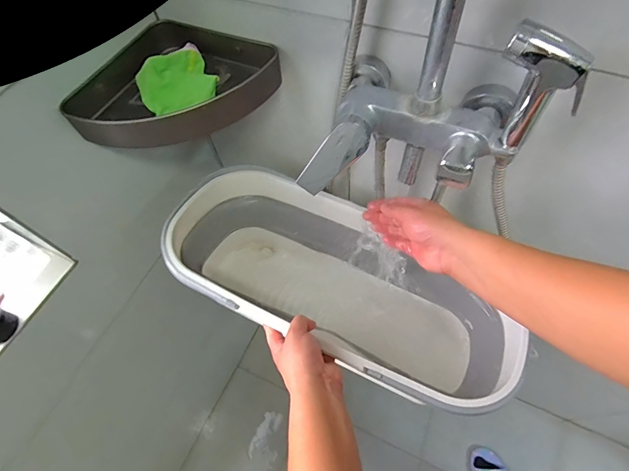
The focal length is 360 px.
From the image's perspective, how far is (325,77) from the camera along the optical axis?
501 mm

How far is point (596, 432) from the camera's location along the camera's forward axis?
121.2cm

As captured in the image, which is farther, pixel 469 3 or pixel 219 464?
pixel 219 464

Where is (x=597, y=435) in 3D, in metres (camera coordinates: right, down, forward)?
(0.942, 0.665, 1.210)

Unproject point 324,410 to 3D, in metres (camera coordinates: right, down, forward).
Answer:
(0.010, 0.187, 0.389)

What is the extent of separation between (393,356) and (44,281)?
22.72 inches

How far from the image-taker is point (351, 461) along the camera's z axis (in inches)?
14.30

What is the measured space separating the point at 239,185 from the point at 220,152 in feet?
0.636

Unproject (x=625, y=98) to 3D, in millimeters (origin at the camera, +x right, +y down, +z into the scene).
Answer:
(300, -133, 351)

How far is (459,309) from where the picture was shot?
628 mm

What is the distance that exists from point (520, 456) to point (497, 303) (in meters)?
1.225

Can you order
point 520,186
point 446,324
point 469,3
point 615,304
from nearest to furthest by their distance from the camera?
1. point 615,304
2. point 469,3
3. point 520,186
4. point 446,324

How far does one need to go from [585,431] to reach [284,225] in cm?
129.4

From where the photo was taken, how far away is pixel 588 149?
418 mm

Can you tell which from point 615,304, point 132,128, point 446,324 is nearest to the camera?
point 615,304

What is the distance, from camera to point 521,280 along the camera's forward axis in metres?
0.360

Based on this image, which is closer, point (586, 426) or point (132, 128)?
point (132, 128)

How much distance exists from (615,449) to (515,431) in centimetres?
28.9

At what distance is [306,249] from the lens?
724 millimetres

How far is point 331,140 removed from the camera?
1.345ft

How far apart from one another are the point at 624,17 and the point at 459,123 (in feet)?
0.504

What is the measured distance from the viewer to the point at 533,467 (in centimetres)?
123.5
